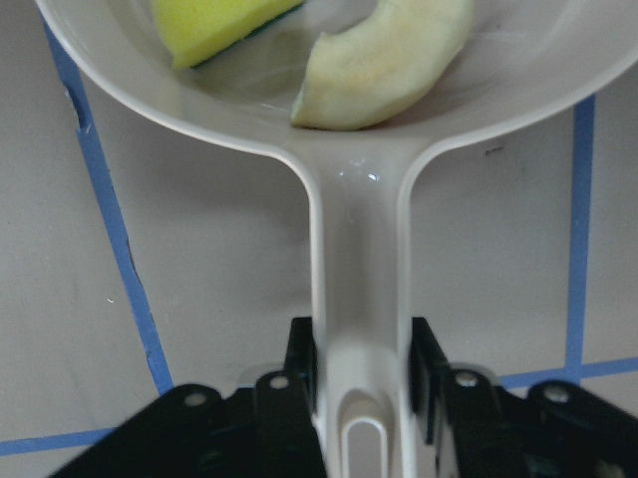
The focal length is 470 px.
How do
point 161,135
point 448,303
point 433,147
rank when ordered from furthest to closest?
point 448,303 → point 161,135 → point 433,147

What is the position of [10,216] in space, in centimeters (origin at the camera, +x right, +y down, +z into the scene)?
(-16.0, -1.0, 23.4)

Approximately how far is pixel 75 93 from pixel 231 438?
0.186m

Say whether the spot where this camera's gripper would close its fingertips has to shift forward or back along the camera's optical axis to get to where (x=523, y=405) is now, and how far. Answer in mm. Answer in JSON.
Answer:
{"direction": "back", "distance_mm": 51}

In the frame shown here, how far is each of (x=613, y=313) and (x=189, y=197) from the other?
241mm

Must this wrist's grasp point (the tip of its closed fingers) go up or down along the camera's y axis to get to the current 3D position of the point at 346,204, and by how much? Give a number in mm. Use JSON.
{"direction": "up", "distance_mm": 49}

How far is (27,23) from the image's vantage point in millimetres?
206

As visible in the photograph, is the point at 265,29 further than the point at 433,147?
Yes

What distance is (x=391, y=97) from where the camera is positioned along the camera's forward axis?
165 millimetres

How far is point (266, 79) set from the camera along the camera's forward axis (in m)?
0.186

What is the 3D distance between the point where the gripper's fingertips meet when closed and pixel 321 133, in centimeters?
7.6

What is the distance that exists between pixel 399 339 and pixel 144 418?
7.5 cm

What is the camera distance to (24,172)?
8.95 inches

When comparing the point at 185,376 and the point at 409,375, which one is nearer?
the point at 409,375

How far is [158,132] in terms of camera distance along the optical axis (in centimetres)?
22.3

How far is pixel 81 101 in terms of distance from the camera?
217mm

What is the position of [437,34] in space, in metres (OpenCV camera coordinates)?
(0.037, -0.069, 0.159)

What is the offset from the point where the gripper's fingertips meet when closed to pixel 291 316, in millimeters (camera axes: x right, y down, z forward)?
(-31, 5, 98)

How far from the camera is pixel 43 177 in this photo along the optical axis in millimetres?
228

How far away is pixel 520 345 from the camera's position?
0.877 ft

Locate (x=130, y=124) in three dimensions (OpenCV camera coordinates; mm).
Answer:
(-94, -53, 222)

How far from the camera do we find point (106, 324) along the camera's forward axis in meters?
0.255

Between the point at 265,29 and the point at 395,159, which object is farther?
the point at 265,29

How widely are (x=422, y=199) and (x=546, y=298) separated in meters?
0.093

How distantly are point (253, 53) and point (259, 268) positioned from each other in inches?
4.30

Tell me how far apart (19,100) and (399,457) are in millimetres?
224

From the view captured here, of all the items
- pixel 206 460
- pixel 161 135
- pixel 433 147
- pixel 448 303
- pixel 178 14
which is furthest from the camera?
pixel 448 303
